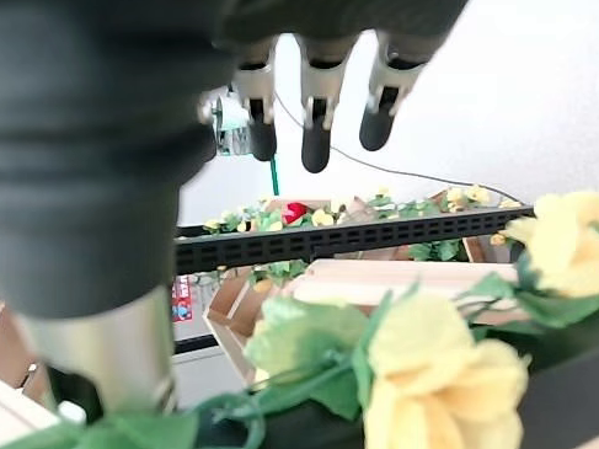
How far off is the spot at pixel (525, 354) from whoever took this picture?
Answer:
0.127m
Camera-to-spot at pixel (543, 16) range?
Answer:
0.885m
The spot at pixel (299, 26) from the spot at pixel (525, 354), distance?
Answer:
0.116m
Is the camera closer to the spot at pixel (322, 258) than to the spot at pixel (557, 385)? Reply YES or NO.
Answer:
NO
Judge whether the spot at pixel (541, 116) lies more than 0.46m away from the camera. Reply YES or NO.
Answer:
YES
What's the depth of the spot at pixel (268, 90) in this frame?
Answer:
0.168m
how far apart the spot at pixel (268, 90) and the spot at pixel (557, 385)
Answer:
0.145m
